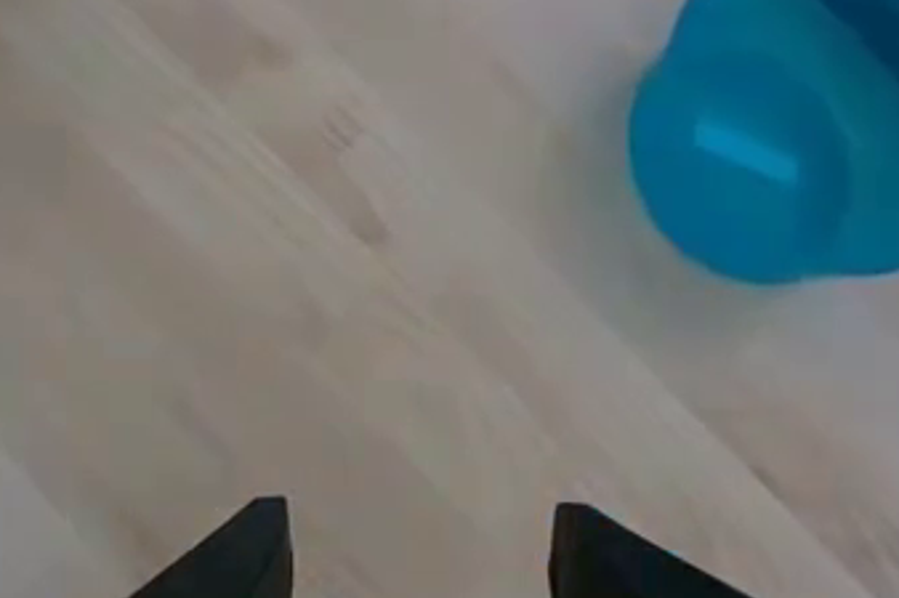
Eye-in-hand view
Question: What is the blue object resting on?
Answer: A pale, wood-look surface

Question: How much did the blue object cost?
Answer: I can't tell the blue object's price from the photo.

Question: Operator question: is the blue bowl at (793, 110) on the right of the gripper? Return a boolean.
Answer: true

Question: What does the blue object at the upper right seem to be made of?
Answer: It seems to be made of smooth, slightly shiny plastic.

